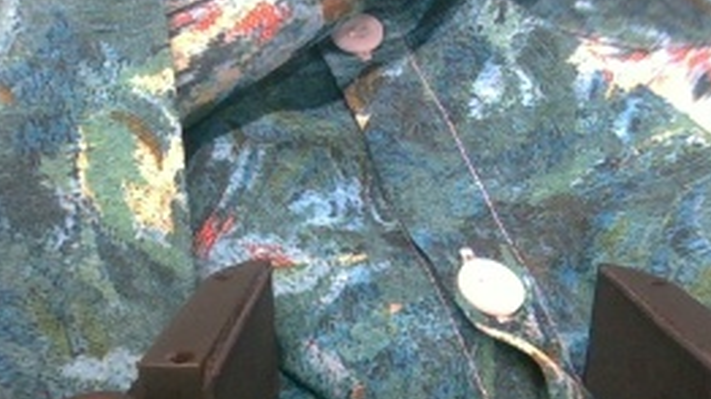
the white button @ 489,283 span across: 0.01 meters
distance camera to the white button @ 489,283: 0.10 meters
